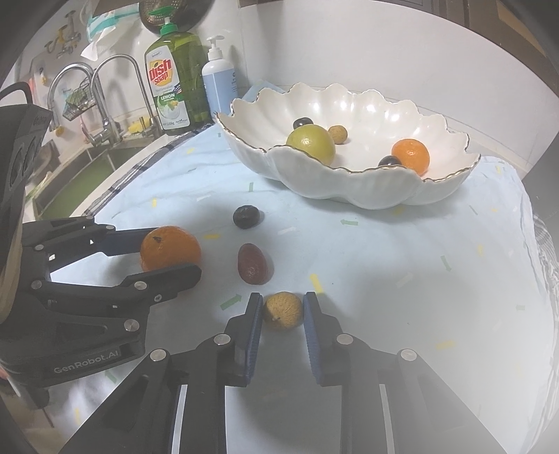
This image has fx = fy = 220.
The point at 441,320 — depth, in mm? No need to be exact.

108

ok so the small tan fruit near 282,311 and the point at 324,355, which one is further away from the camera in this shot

small tan fruit near 282,311

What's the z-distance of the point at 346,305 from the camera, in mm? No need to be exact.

125

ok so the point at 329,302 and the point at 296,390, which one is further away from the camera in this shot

point at 329,302

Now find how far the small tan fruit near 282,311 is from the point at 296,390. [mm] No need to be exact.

46

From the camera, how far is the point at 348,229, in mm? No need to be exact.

164

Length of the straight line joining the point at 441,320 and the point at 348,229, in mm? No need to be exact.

99

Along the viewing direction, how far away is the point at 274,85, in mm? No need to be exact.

321

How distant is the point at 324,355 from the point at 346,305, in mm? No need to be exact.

60

